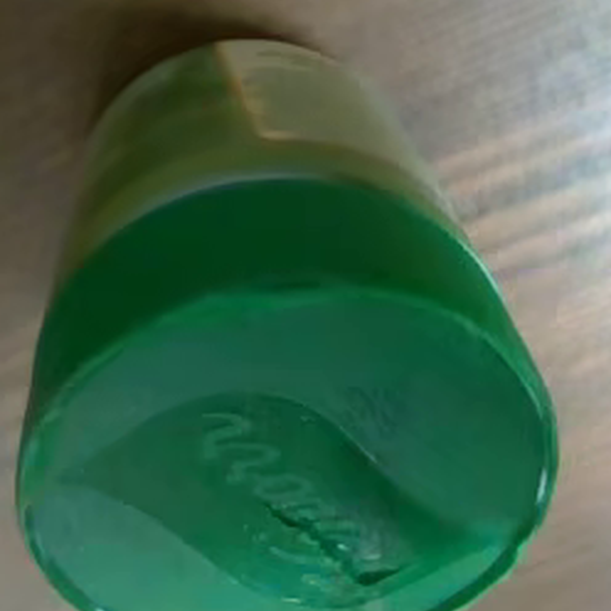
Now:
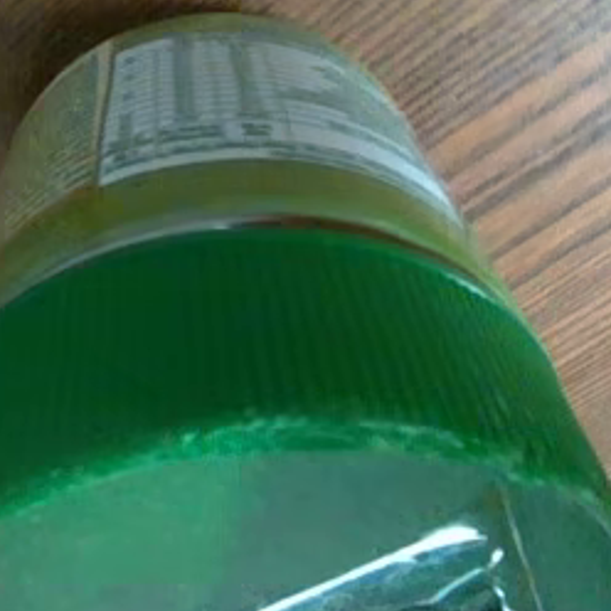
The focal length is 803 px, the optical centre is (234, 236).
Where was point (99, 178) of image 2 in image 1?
moved
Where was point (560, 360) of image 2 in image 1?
hidden
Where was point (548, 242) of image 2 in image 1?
hidden
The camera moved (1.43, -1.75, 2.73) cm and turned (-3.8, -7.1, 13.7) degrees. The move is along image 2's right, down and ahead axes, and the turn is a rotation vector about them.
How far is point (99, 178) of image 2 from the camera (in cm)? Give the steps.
In image 1: it moved, so can't triangulate
Depth ~ 8.2 cm
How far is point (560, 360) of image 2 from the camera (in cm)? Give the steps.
In image 1: hidden, so can't triangulate
Depth ~ 16.4 cm
